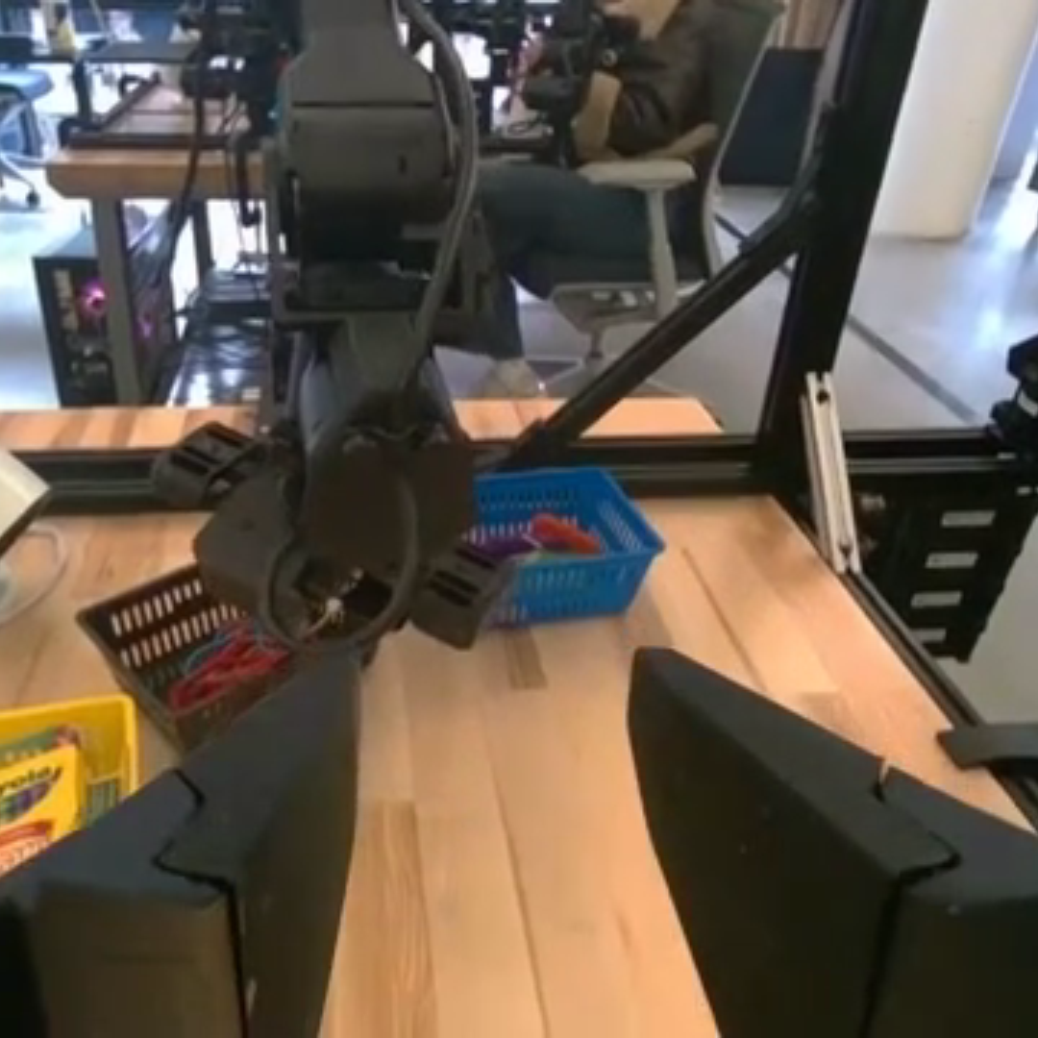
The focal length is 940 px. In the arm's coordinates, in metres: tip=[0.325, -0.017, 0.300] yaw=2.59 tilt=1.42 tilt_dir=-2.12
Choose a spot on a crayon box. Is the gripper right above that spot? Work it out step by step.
Crayon box: pixel (12, 794)
Going straight down, the gripper lands: below the picture
Error right in the picture ≈ -0.204 m
Error up in the picture ≈ 0.234 m
Picture right, in the arm's axes = (cos(yaw), sin(yaw)) = (cos(2.59), sin(2.59)) = (-0.852, 0.524)
Picture up, in the arm's axes = (-sin(yaw), cos(yaw)) = (-0.524, -0.852)
Move = error right * picture right + error up * picture up = -0.204 * (-0.852, 0.524) + 0.234 * (-0.524, -0.852) = (0.051, -0.306) m
Goal = tip + move = (0.325, -0.017) + (0.051, -0.306) = (0.376, -0.323) m
Distance to move = sqrt(0.051^2 + (-0.306)^2) = 0.310 m
Lined up (within 0.02 m)? 0.310 >= 0.02, so no
